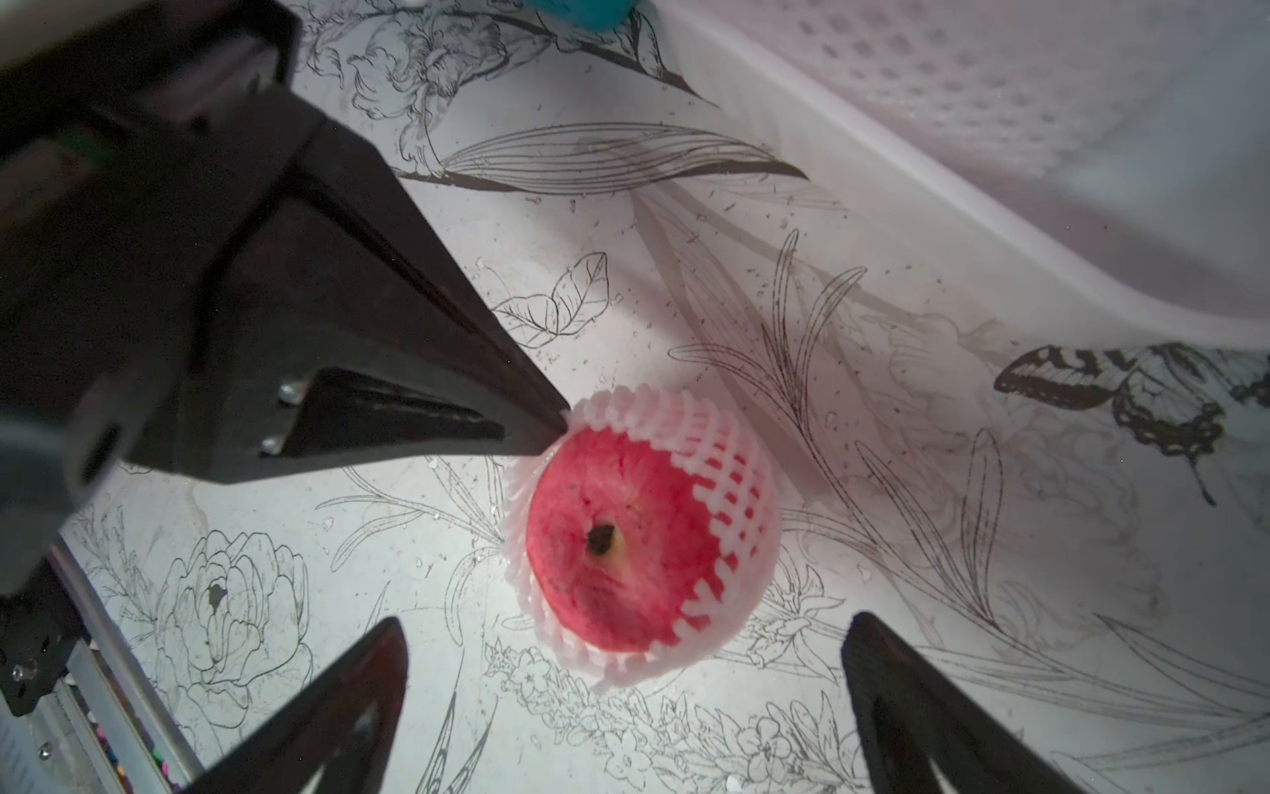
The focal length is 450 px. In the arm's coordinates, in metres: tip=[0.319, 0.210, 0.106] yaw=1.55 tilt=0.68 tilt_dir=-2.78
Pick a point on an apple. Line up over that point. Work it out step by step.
Apple: at (618, 550)
Going straight down, the gripper lands at: (649, 615)
Offset right in the image: about -0.008 m
Offset up in the image: about 0.015 m
Image right, in the arm's axes = (cos(yaw), sin(yaw)) = (cos(1.55), sin(1.55)) = (0.021, 1.000)
Image up, in the arm's axes = (-sin(yaw), cos(yaw)) = (-1.000, 0.021)
Move = offset right * image right + offset up * image up = -0.008 * (0.021, 1.000) + 0.015 * (-1.000, 0.021) = (-0.015, -0.008) m
New position = tip + move = (0.319, 0.210) + (-0.015, -0.008) = (0.304, 0.202) m
Length of the move = sqrt((-0.015)^2 + (-0.008)^2) = 0.017 m
Lined up before moving (within 0.02 m)? 0.017 < 0.02, so yes
